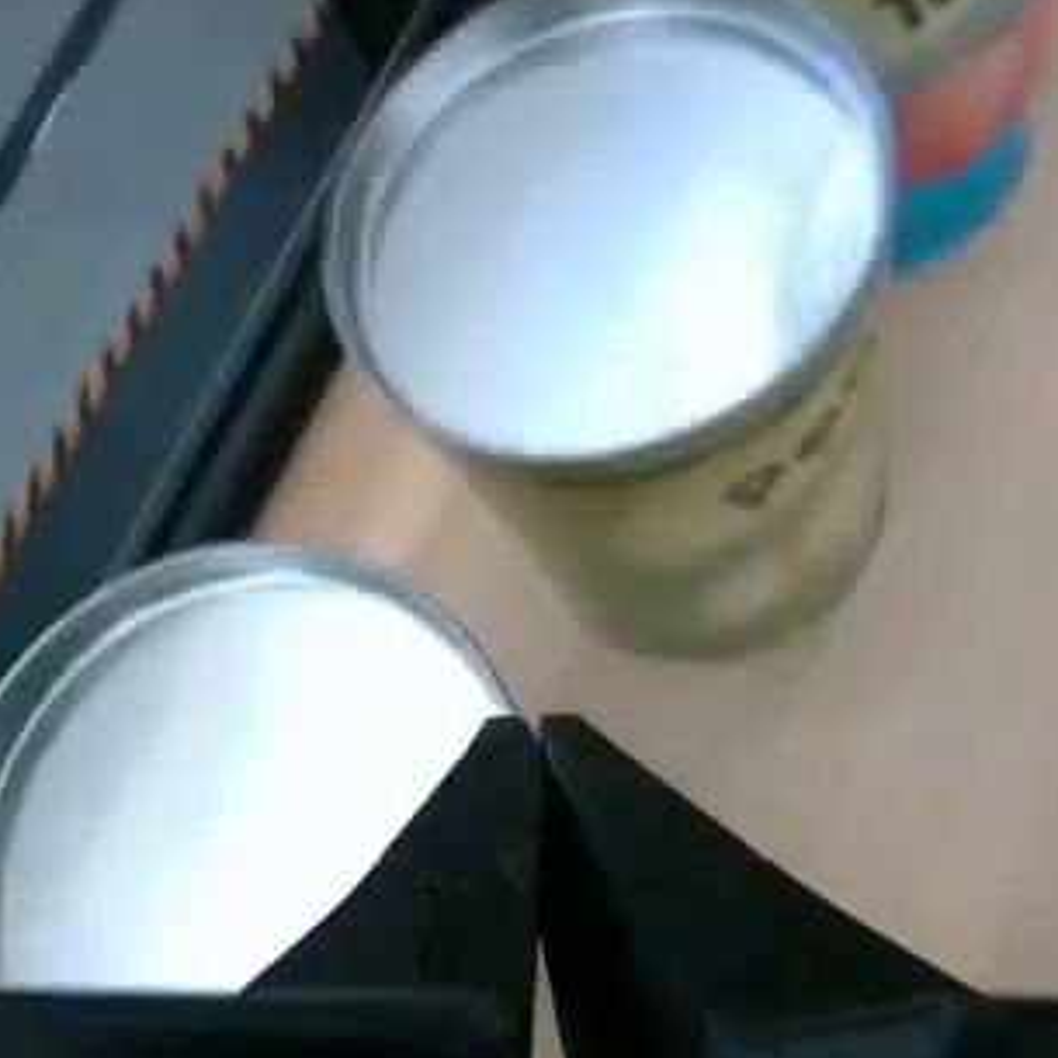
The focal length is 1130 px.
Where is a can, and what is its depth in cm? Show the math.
Pixel: (608, 241)
Edge pixels: (329, 296), (866, 315)
Apparent span = sqrt((866 - 329)^2 + (315 - 296)^2) = 537 px
Real span ≈ 6.3 cm
Depth = focal length * real span / apparent span = 1130 * 6.3 / 537 = 13.3 cm
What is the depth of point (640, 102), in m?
0.138
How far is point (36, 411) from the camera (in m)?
1.485
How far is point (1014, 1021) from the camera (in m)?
0.035
